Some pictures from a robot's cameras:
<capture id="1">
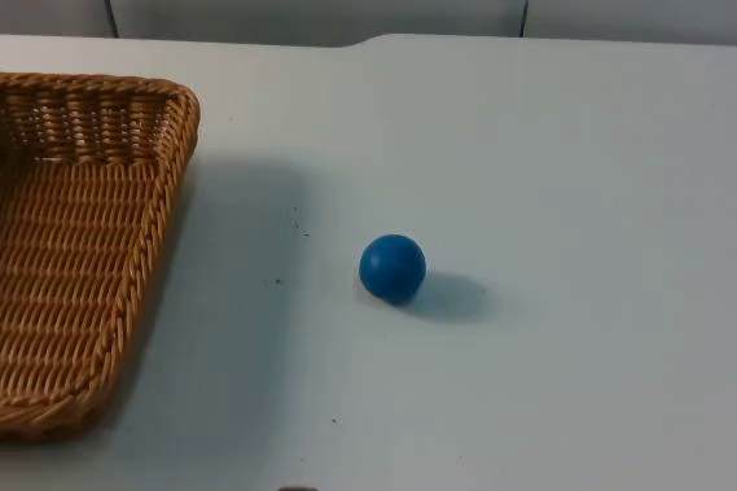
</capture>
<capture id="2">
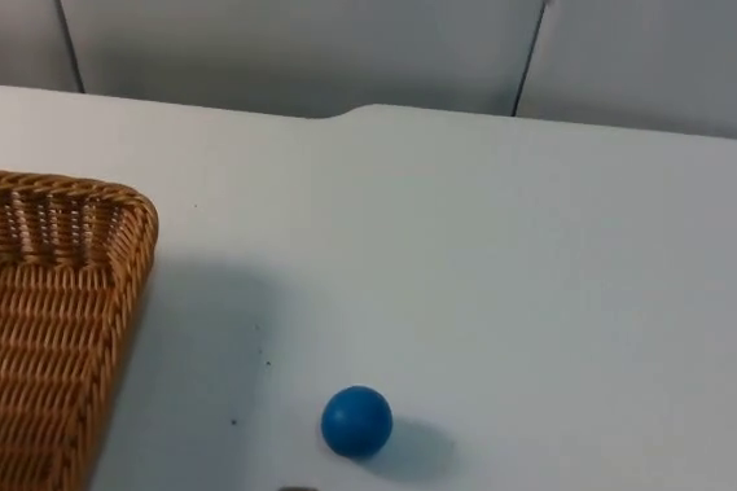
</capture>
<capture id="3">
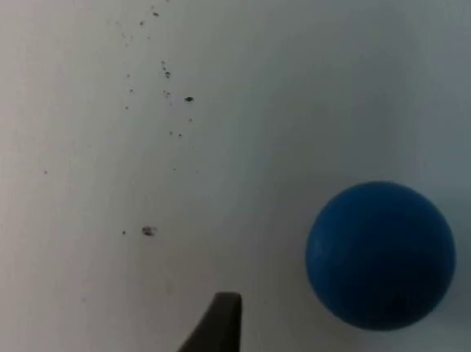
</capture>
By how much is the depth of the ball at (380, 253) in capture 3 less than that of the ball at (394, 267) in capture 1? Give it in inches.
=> 14.2 in
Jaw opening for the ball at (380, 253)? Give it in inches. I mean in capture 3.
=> 1.7 in
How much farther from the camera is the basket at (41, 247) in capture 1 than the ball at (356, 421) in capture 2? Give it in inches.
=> 3.3 in
